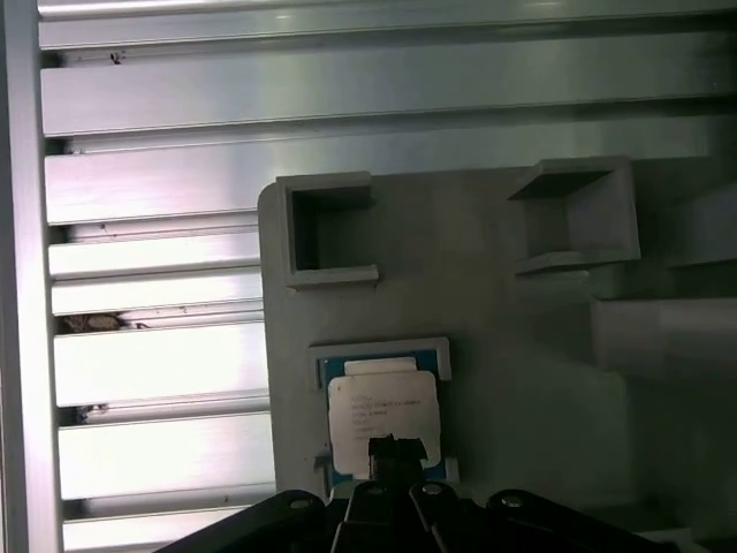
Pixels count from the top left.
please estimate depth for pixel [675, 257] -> About 19.6 cm
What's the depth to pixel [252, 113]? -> About 20.4 cm
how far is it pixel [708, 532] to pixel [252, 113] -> About 27.2 cm
